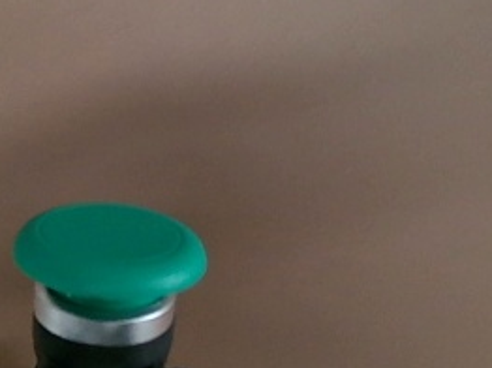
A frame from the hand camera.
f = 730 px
How wide does the hand have to open to take the green button at pixel 113,260? A rough figure will do. Use a full sentence.
The physical width of the green button at pixel 113,260 comes out to 4cm.

Find the distance between the green button at pixel 113,260 and the camera. A rough figure will do. Use a full sentence.
The distance from the camera to the green button at pixel 113,260 comes out to 14cm.

